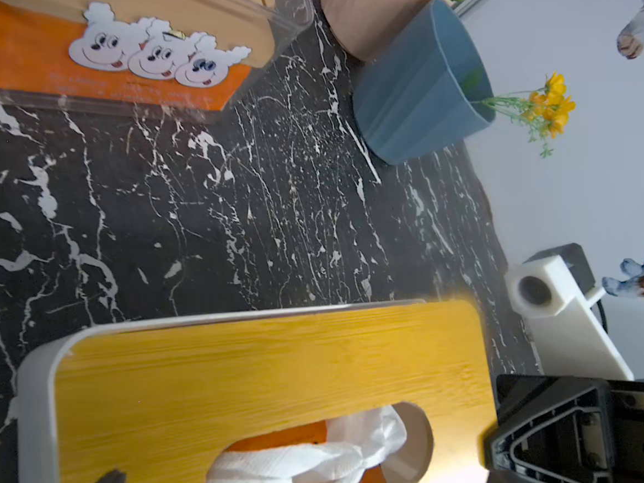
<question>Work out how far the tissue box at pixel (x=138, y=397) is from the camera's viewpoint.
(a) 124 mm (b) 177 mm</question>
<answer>a</answer>
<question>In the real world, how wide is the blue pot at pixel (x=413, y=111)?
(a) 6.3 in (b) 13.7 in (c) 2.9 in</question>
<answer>a</answer>
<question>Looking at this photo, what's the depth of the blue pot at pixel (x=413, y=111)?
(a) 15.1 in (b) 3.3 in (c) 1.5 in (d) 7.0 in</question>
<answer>a</answer>
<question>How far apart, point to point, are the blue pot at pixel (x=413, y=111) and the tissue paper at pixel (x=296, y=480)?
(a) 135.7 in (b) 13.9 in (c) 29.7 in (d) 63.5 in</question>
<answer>b</answer>
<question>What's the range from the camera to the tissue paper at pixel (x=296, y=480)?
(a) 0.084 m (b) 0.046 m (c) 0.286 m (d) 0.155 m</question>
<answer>d</answer>
